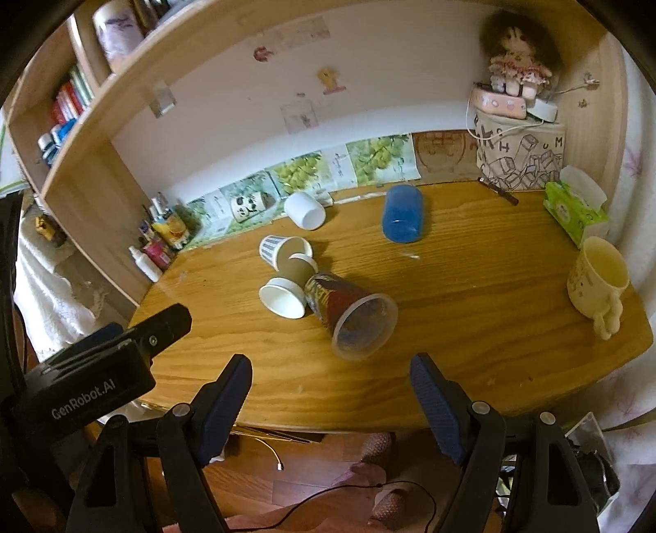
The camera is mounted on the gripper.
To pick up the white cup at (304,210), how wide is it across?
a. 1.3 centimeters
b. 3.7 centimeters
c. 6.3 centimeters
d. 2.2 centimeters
c
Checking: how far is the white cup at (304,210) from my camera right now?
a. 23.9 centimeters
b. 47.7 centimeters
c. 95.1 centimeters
b
